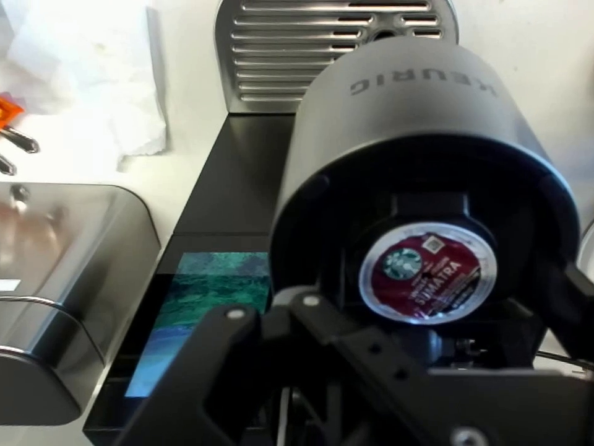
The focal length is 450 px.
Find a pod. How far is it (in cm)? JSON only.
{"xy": [428, 273], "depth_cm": 17.1}
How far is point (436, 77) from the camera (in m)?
0.17
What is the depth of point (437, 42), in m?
0.20
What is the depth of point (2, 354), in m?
0.35
